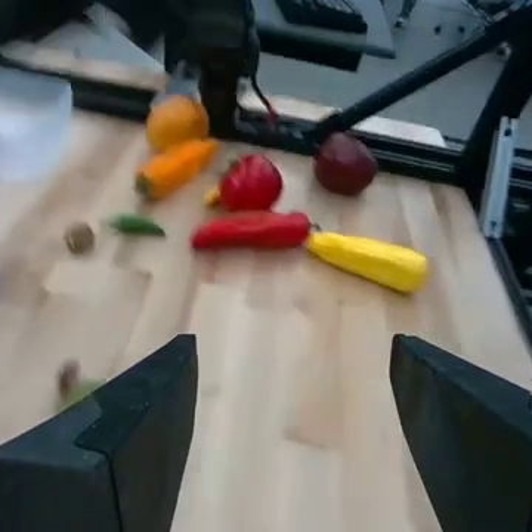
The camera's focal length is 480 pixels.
Can you estimate how wide the fruit at (345, 163) actually is?
A) 7.1 centimetres
B) 4.2 centimetres
A

distance from camera to the fruit at (345, 163)?
A) 32.7 centimetres
B) 19.0 centimetres
C) 96.7 centimetres
D) 56.2 centimetres
D

